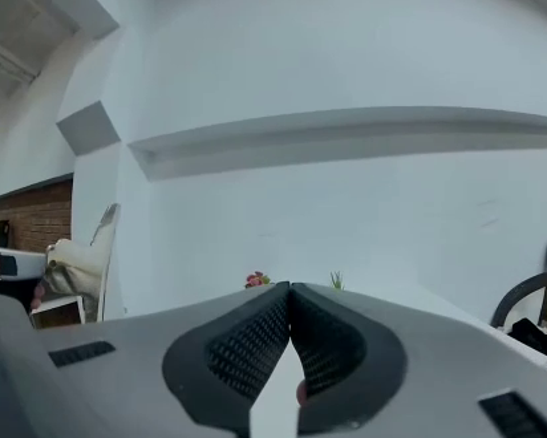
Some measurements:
Distance, point column 225, row 85 to point column 302, row 278?
A) 139.5 centimeters
B) 222.2 centimeters
C) 87.6 centimeters
D) 55.0 centimeters
-> C) 87.6 centimeters
Tell me how far it is between point column 401, row 238 and point column 420, row 165.
A) 138.6 centimeters
B) 68.9 centimeters
C) 34.3 centimeters
-> C) 34.3 centimeters
Which of point column 356, row 313 and point column 276, row 189 is at the front, depth-wise?
A) point column 276, row 189
B) point column 356, row 313
-> B) point column 356, row 313
From the camera, how far is point column 302, row 278?
A) 317.1 centimeters
B) 43.2 centimeters
C) 83.9 centimeters
D) 163.1 centimeters
-> C) 83.9 centimeters
Please report the distance between the lens and point column 420, row 165.
A) 140.8 centimeters
B) 74.6 centimeters
C) 265.5 centimeters
D) 500.8 centimeters
-> B) 74.6 centimeters
Find the distance between point column 438, row 144 and the camera.
A) 46.7 centimeters
B) 72.5 centimeters
-> B) 72.5 centimeters
For this image, determine the depth of point column 401, row 238.
A) 41.2 centimeters
B) 143.8 centimeters
C) 77.0 centimeters
D) 22.0 centimeters
-> C) 77.0 centimeters
What's the straight distance from point column 438, row 144 over to point column 356, row 313?
A) 57.0 centimeters
B) 105.8 centimeters
C) 364.1 centimeters
D) 196.3 centimeters
-> B) 105.8 centimeters
